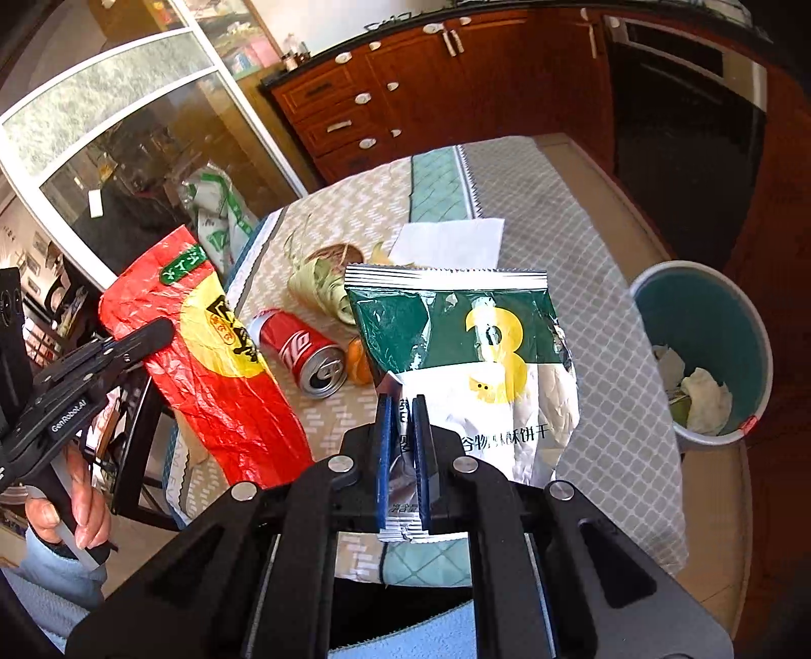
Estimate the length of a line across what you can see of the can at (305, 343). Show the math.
Real size ≈ 4.4 cm
Edges: (284, 364), (318, 331)
Apparent size = √((318 - 284)² + (364 - 331)²) = 47 px
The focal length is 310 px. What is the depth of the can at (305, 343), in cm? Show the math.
Distance = focal length × real size / apparent size = 310 × 4.4 / 47 = 29.0 cm
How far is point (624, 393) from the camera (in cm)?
19.5
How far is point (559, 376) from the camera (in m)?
0.13
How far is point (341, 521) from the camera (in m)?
0.06
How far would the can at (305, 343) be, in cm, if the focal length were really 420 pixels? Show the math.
Distance = focal length × real size / apparent size = 420 × 4.4 / 47 = 39.3 cm
